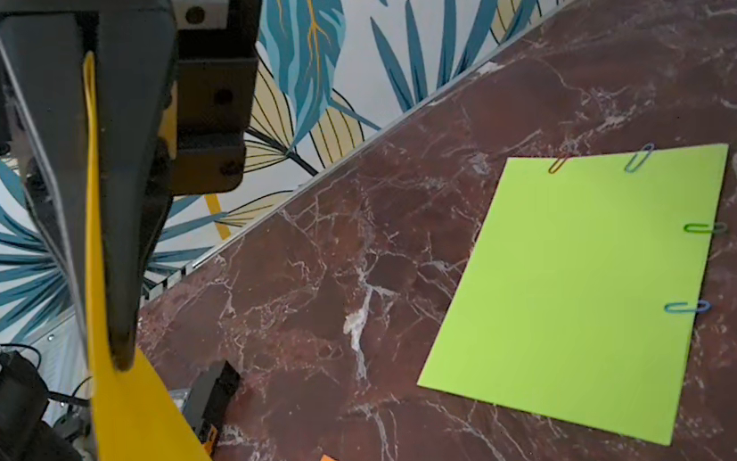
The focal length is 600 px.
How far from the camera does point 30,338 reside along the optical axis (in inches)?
30.85

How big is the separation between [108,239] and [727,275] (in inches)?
15.15

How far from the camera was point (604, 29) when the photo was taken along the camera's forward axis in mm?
634

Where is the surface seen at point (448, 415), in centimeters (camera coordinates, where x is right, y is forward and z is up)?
(4.5, 42.6, -10.9)

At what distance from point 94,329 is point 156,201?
0.196 feet

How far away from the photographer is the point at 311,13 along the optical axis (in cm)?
69.9

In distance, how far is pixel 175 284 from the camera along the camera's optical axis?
0.70 m

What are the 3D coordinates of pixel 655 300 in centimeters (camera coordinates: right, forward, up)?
(16.3, 41.5, -3.5)

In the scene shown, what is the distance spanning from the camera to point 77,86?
129mm

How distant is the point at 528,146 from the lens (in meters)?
0.57

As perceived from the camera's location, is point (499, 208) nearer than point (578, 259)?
No

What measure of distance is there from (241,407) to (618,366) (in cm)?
28.1

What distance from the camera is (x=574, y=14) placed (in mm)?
680

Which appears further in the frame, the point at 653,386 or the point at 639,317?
the point at 639,317

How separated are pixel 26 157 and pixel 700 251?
39.8 cm

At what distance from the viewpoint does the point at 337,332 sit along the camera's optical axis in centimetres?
52.3

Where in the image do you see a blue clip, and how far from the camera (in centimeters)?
[685,307], 40.5 centimeters
